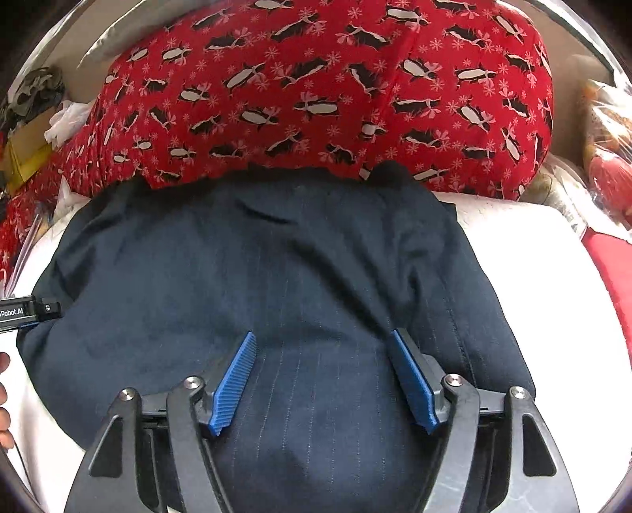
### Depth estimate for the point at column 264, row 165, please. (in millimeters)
319 mm

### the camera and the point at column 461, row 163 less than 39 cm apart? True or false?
True

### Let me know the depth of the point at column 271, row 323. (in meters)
0.13 m

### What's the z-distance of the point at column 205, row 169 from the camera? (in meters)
0.33 m

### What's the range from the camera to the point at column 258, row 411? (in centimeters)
9 cm

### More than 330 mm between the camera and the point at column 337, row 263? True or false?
False

